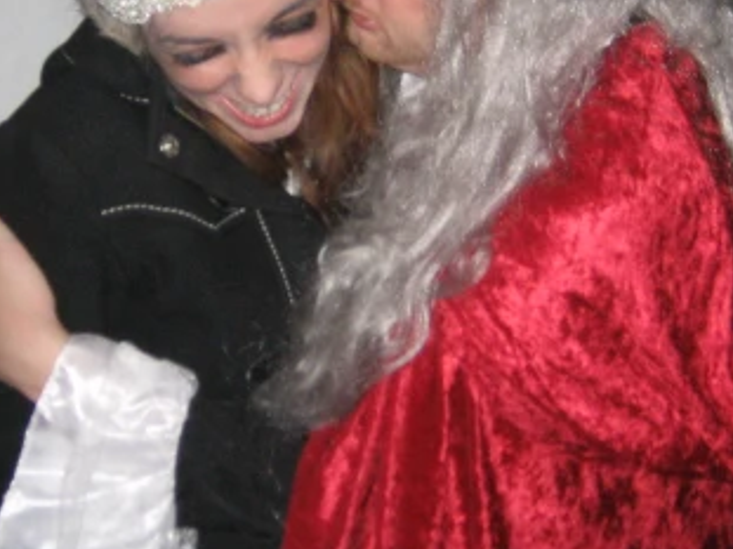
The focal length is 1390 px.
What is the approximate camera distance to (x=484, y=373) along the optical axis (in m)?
1.06

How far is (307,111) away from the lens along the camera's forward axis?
1241 millimetres

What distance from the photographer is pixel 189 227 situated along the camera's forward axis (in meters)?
1.13

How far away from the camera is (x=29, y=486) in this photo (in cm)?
109

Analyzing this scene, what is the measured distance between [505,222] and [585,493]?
24 cm

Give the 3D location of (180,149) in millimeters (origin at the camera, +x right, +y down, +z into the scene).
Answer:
(-152, -102, 1120)

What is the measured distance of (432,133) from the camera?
1.11 meters

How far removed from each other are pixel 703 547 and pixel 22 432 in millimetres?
578

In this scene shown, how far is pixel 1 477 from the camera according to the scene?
3.69 ft

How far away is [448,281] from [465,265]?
2 centimetres

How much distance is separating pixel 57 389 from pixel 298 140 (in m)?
0.33

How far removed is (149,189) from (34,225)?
0.10 meters

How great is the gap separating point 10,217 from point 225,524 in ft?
1.00

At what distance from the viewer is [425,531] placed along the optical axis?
111 centimetres

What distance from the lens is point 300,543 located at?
3.69 ft

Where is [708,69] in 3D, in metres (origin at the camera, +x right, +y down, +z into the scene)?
(0.28, -0.17, 1.15)

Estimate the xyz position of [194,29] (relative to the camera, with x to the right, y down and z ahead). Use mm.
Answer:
(-135, -192, 1077)

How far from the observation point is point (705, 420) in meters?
1.07
